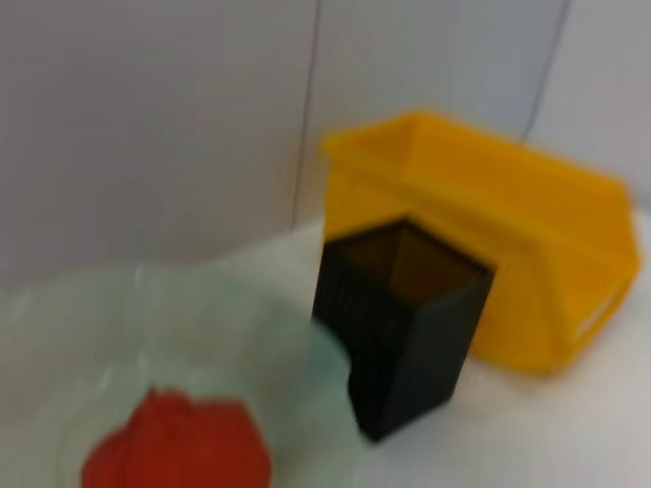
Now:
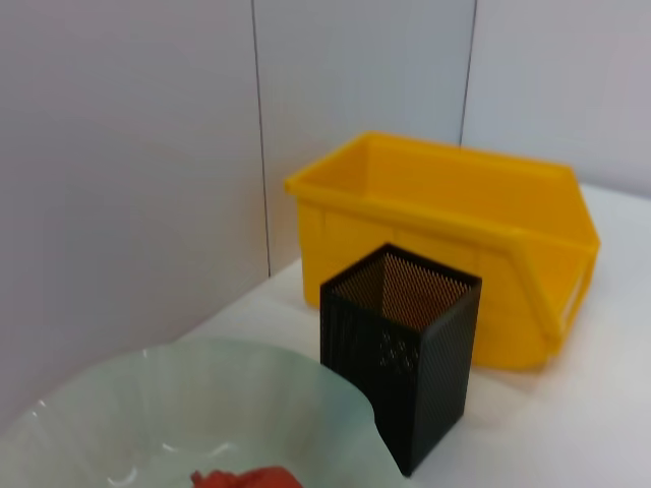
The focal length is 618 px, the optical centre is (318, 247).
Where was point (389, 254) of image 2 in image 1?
[406, 229]
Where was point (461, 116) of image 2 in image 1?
[533, 111]
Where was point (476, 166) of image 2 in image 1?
[528, 159]
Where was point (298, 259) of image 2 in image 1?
[321, 218]
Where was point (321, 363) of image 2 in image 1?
[311, 321]
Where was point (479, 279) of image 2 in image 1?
[492, 271]
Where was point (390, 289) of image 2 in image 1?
[401, 263]
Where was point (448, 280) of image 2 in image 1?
[460, 265]
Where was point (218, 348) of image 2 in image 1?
[213, 282]
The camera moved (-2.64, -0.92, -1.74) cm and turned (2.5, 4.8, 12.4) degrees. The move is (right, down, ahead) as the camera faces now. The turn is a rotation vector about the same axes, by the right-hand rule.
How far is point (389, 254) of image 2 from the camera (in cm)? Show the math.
Match in image 1: (406, 229)
Lens distortion: small
Corrected for the turn = (406, 229) rotated by (-2.5, -4.8, -12.4) degrees = (351, 243)
Shift in x = 351 - 389 = -38 px
Pixels from centre = 351 - 318 = 33 px
Depth = (focal length · move right - pixels from centre · move ahead) / shift = (618 · (-2.64) - 33 · (-1.74)) / (-38) = (-1631.52 - (-57.42)) / (-38) = -1574.1 / (-38) = 41.4 cm
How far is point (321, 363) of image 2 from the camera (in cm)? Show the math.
Match in image 1: (311, 321)
Lens distortion: small
Corrected for the turn = (311, 321) rotated by (-2.5, -4.8, -12.4) degrees = (278, 354)
Shift in x = 278 - 321 = -43 px
Pixels from centre = 278 - 318 = -40 px
Depth = (focal length · move right - pixels from centre · move ahead) / shift = (618 · (-2.64) - (-40) · (-1.74)) / (-43) = (-1631.52 - 69.6) / (-43) = -1701.12 / (-43) = 39.6 cm
